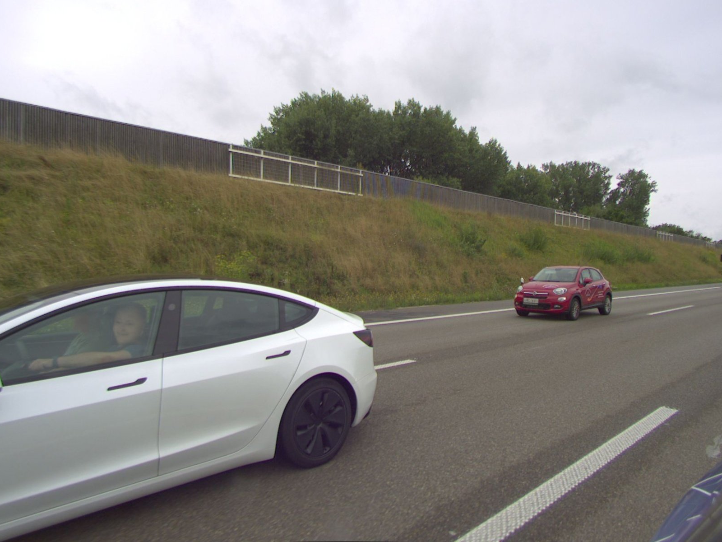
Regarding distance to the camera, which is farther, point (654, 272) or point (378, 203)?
point (654, 272)

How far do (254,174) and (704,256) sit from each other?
86.6 meters

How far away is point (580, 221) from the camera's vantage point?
5857 cm

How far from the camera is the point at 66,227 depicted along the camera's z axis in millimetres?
16036

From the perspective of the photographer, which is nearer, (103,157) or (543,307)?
(543,307)

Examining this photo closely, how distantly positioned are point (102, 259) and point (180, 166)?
10.1 meters

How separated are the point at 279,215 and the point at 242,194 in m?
2.31

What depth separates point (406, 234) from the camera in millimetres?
29214

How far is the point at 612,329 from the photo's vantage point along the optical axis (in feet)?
36.6

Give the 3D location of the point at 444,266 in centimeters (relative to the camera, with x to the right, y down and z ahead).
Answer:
(511, -27, 2767)

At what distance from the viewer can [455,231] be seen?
34.5m

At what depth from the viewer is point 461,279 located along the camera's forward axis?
26.3 meters

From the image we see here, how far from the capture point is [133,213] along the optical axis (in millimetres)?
18331

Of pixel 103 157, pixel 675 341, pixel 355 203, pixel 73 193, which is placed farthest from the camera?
pixel 355 203

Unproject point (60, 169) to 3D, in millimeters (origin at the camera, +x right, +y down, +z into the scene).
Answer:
(-12765, -4155, 18551)

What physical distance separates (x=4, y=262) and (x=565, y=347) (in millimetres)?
15514

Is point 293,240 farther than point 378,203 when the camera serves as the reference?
No

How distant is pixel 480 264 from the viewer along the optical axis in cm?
2971

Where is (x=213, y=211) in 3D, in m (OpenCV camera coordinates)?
(-7.13, -2.78, 21.43)

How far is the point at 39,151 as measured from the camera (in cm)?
1873

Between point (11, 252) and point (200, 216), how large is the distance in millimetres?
7723

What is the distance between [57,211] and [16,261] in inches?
138

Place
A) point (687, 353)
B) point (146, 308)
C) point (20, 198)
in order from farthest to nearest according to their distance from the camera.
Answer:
point (20, 198) > point (687, 353) > point (146, 308)
